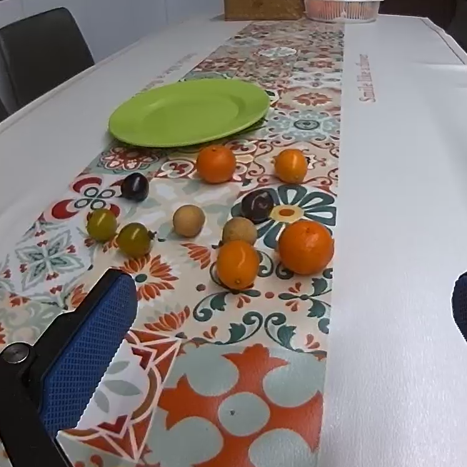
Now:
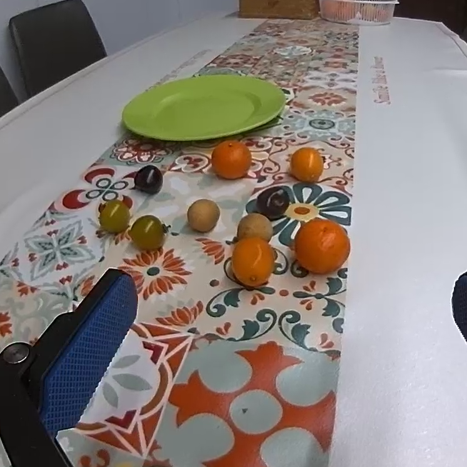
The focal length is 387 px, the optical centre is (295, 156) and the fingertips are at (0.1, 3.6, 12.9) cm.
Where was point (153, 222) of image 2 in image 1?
[139, 229]
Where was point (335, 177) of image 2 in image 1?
[320, 178]
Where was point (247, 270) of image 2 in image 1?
[232, 273]
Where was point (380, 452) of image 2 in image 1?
[371, 450]
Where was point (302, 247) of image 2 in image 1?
[285, 248]
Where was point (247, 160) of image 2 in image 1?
[232, 164]
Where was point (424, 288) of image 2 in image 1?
[413, 282]
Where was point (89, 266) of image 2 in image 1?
[78, 275]
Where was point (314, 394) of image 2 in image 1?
[301, 395]
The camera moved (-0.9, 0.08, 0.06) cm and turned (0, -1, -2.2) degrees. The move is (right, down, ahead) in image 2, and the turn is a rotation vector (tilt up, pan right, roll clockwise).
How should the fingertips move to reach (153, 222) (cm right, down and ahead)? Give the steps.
Match in image 1: (139, 229)
Lens distortion: too large to triangulate
Depth ≈ 28.1 cm
Right of the camera ≈ -10.9 cm
Down from the camera ≈ 5.0 cm
From the fingertips = (right, down, depth) - fingertips = (-10.9, 5.0, 28.1) - (0.1, 3.6, 12.9) = (-11.0, 1.4, 15.2) cm
Would the fingertips close on that exact spot? no
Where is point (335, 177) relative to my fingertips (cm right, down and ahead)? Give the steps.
Match in image 1: (320, 178)
Lens distortion: small
With the camera's turn undone = (320, 178) rotated by (0, 1, 2.2) degrees = (326, 179)
Disparity in x = 326 - 335 = -9 px, too small to triangulate
Depth ≈ 38.3 cm
Right of the camera = (x - centre x) · depth / focal length = (335 - 295) · 38.3 / 387 = 4.0 cm
Down from the camera = (y - centre y) · depth / focal length = (177 - 156) · 38.3 / 387 = 2.1 cm
From the fingertips = (right, down, depth) - fingertips = (4.0, 2.1, 38.3) - (0.1, 3.6, 12.9) = (3.9, -1.5, 25.4) cm
Would the fingertips close on that exact spot? no
